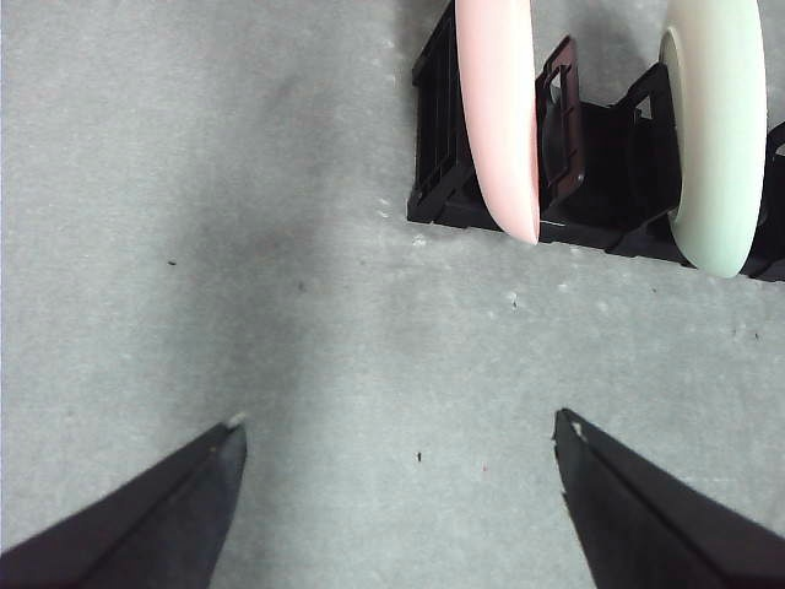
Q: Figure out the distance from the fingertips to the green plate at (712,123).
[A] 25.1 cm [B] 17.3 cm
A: [A] 25.1 cm
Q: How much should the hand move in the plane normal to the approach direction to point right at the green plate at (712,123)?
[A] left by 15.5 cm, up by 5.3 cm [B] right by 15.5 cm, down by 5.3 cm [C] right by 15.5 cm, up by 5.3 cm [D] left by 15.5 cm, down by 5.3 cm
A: [C] right by 15.5 cm, up by 5.3 cm
